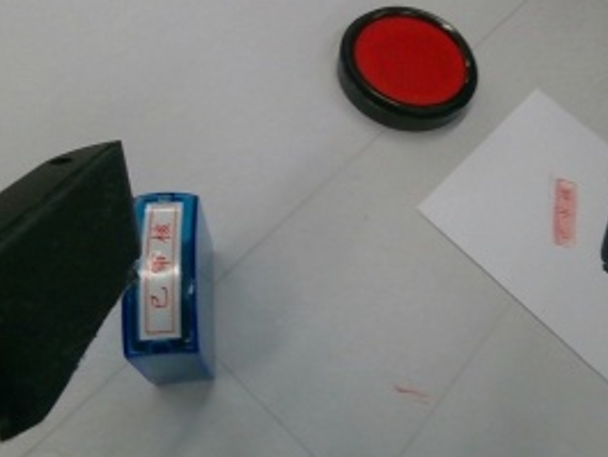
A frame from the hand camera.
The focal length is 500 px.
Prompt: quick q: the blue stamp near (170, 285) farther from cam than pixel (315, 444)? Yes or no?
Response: No

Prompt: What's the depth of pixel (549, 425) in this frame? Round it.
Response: 0.19 m

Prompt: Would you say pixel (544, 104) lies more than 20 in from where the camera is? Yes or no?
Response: No

